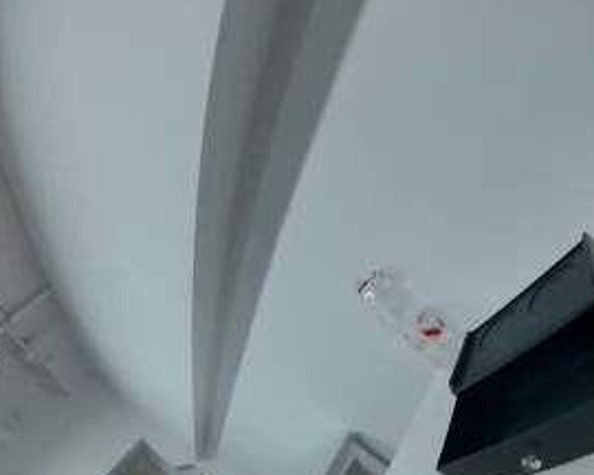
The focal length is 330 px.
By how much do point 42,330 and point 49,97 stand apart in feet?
6.920

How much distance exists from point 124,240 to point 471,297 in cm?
110.1

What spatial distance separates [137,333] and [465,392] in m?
1.565

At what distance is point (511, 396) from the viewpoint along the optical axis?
1.148 feet

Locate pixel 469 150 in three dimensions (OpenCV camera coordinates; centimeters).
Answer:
(29.5, -16.6, 57.1)

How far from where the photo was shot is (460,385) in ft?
1.253

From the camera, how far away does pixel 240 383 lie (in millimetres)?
1444

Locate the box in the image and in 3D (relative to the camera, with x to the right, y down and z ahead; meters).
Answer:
(553, 372), at (0.308, 0.138, 0.312)

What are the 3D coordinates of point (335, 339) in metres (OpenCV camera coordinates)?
(0.115, 0.298, 0.952)

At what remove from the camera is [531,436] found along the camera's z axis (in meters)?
0.217

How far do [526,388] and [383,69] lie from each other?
56.7 centimetres

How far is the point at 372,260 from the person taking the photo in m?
0.774

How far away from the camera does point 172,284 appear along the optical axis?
1067mm

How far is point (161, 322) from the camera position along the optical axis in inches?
50.14

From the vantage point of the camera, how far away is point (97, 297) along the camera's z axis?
165.5 cm

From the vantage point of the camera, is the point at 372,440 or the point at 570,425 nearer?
the point at 570,425

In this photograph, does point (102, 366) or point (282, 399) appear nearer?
point (282, 399)

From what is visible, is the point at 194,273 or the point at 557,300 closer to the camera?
the point at 557,300
